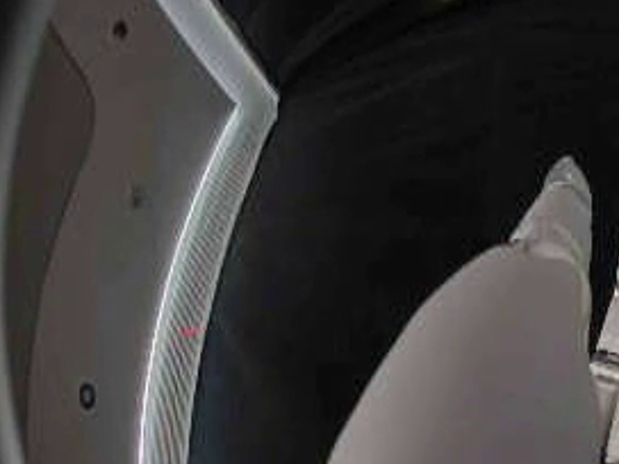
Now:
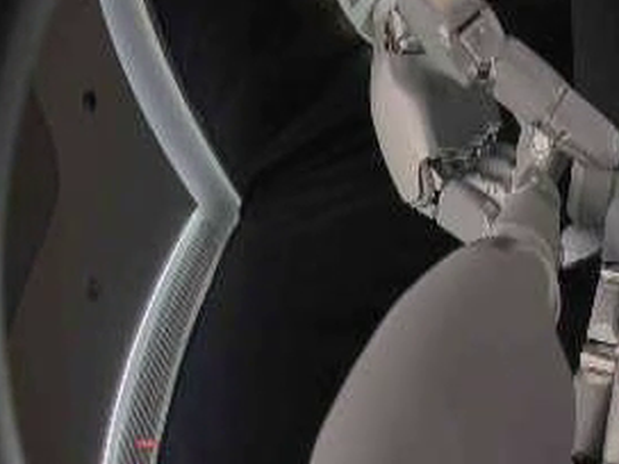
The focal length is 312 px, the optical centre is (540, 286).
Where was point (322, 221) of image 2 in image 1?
[361, 104]
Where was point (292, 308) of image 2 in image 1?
[333, 186]
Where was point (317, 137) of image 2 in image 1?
[353, 26]
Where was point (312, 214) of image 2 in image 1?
[351, 99]
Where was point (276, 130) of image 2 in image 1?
[311, 25]
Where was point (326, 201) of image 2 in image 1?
[365, 85]
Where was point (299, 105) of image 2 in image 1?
out of view
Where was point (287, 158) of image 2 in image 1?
[324, 50]
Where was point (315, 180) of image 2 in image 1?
[352, 68]
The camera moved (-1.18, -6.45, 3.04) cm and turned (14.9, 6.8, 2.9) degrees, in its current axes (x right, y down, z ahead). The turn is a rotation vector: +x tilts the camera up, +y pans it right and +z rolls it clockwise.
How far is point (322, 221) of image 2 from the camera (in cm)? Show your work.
In image 1: (361, 104)
Lens distortion: too large to triangulate
Estimated depth ≈ 102.2 cm
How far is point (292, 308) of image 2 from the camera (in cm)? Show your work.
In image 1: (333, 186)
Lens distortion: too large to triangulate
Estimated depth ≈ 85.0 cm
